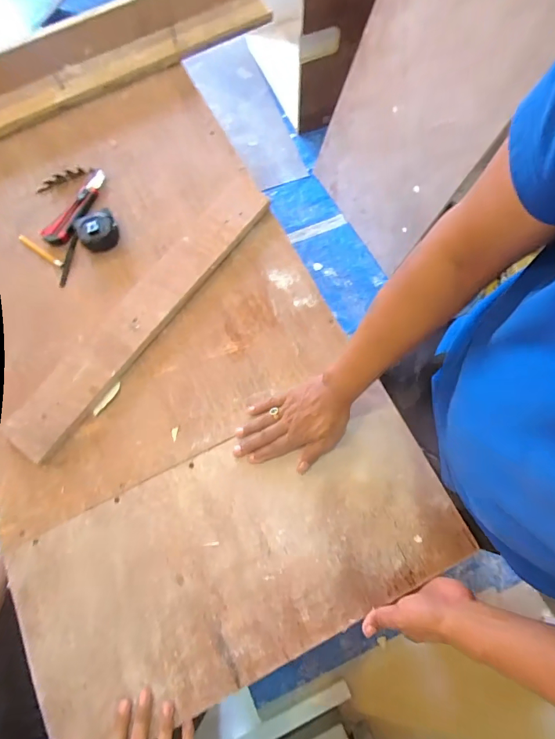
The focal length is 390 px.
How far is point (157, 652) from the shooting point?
1.690ft

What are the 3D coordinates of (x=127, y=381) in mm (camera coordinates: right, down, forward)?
(-242, 20, 631)

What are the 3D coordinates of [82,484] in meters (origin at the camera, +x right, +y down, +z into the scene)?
(-0.292, 0.173, 0.588)

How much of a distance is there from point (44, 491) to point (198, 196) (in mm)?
563

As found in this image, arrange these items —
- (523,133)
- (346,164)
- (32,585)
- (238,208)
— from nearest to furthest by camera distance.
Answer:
(523,133)
(32,585)
(238,208)
(346,164)

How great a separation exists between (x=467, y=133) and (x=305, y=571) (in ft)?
3.999

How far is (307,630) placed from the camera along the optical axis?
523 mm

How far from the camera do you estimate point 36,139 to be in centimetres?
78.3

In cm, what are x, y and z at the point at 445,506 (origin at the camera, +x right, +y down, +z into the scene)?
(24.3, 19.7, 56.6)

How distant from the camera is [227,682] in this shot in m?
0.507

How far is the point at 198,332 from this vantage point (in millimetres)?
659

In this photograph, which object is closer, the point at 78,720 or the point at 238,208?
the point at 78,720

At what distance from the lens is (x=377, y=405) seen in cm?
59.8

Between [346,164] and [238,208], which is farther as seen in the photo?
[346,164]

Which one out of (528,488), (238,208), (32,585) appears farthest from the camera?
(238,208)

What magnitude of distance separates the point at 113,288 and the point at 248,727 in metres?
1.259

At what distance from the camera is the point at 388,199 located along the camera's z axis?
1401mm

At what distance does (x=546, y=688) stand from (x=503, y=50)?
1230 millimetres

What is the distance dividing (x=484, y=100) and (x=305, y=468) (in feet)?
3.593

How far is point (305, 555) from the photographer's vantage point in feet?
1.809

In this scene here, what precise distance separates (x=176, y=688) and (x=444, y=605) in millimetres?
354

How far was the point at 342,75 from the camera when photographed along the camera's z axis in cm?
159.9

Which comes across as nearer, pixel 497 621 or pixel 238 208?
pixel 497 621
